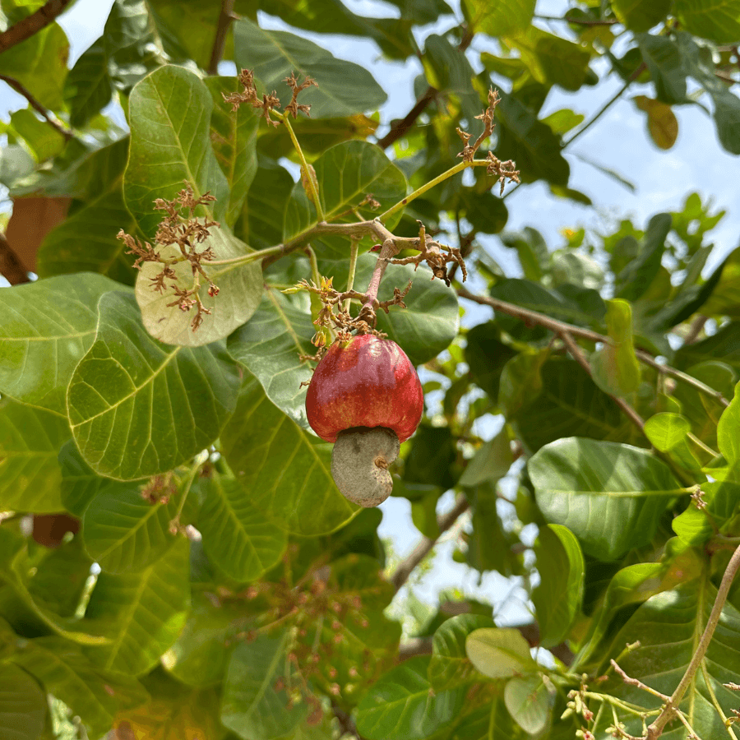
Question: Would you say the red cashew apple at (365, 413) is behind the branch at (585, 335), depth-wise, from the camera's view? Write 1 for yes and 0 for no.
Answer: 0

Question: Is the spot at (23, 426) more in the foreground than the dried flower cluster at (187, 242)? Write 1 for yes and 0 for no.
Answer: 0

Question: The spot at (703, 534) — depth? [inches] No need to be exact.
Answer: 25 in

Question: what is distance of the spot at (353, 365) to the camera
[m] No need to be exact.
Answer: 0.49 m

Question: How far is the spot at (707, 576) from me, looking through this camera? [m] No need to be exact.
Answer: 0.64 m

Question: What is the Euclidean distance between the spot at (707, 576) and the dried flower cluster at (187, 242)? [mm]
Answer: 379 mm

